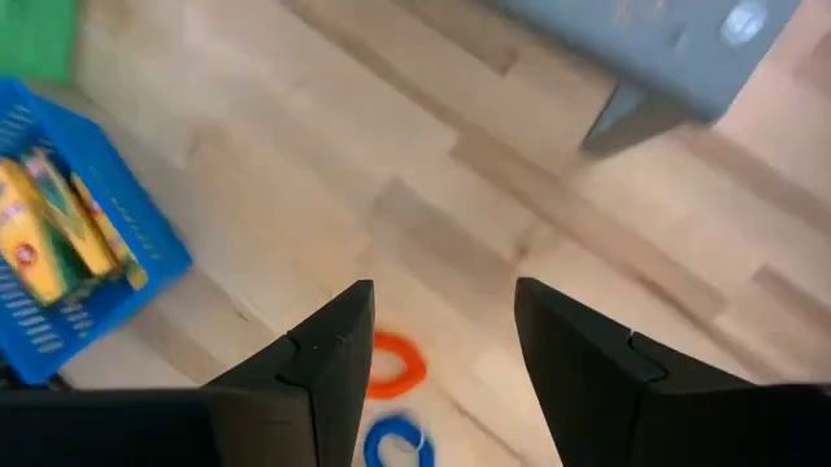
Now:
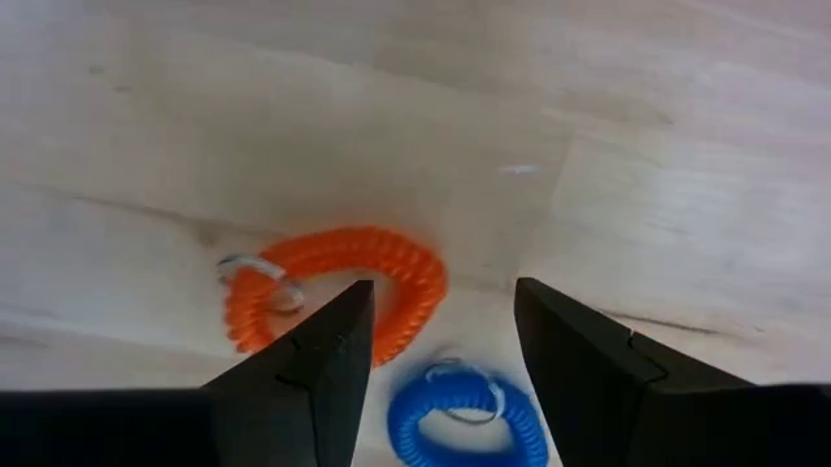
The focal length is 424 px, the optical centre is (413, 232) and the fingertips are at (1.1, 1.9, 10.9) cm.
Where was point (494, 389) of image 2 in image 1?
[423, 434]
